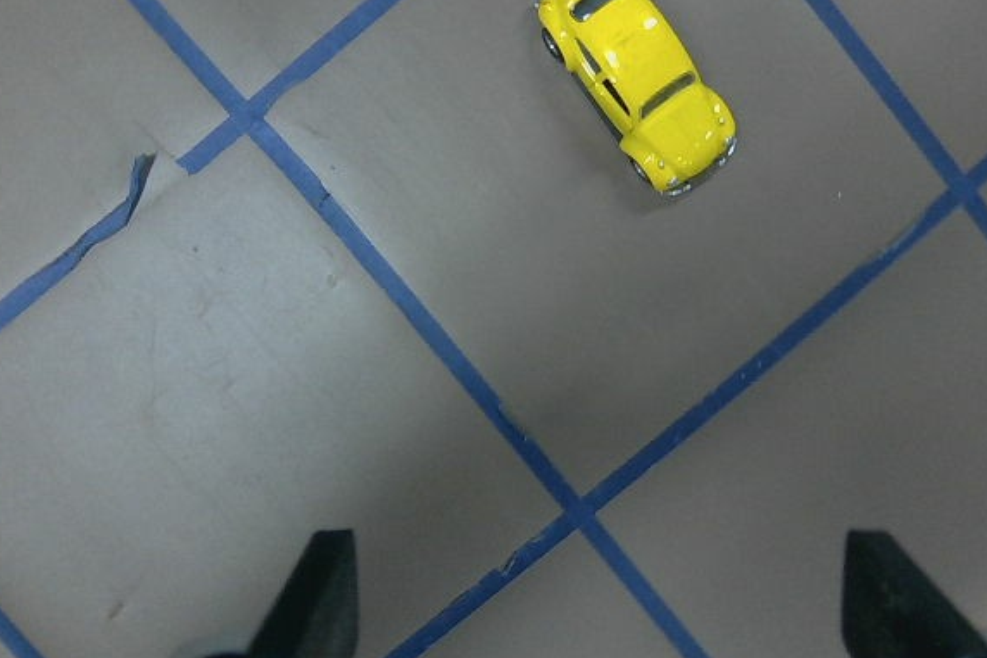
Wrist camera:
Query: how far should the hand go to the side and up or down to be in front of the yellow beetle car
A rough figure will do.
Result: 1 in to the right, then 5 in up
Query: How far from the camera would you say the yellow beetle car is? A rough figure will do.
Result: 14 in
